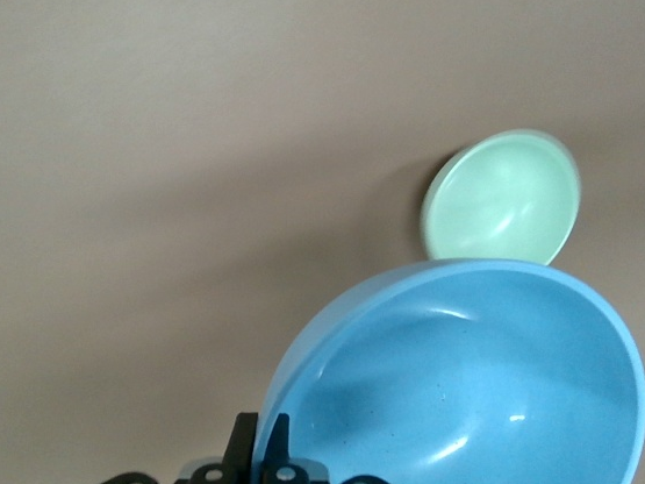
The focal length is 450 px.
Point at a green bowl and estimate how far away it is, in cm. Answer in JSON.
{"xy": [503, 200], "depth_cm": 40.0}
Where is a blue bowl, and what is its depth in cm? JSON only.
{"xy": [480, 384], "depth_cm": 17.7}
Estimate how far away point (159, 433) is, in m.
0.451
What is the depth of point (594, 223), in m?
0.443
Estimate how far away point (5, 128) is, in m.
0.333
